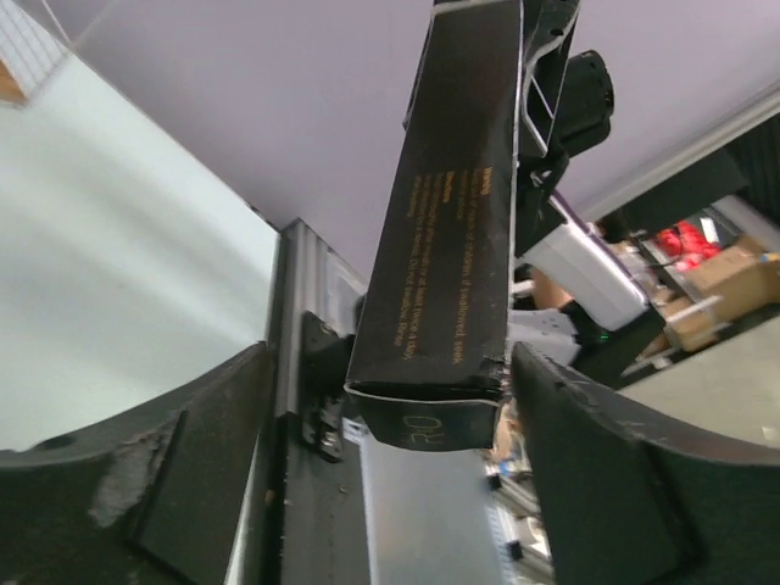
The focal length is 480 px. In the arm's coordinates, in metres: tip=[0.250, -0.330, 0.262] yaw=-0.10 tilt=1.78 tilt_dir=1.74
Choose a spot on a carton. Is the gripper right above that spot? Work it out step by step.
Carton: at (427, 374)
Going straight down, the gripper lands at: (388, 352)
Offset right in the image: about -0.005 m (measured in the arm's xy plane; from this camera angle, the point appears right of the landing spot)
Offset up in the image: about -0.028 m
Image right, in the arm's axes = (cos(yaw), sin(yaw)) = (cos(-0.10), sin(-0.10)) = (0.995, -0.100)
Image up, in the arm's axes = (-sin(yaw), cos(yaw)) = (0.100, 0.995)
Move = offset right * image right + offset up * image up = -0.005 * (0.995, -0.100) + (-0.028) * (0.100, 0.995) = (-0.008, -0.027) m
New position = tip + move = (0.250, -0.330) + (-0.008, -0.027) = (0.242, -0.357) m
Distance to move = sqrt((-0.008)^2 + (-0.027)^2) = 0.028 m
Lined up (within 0.02 m)? 0.028 >= 0.02, so no
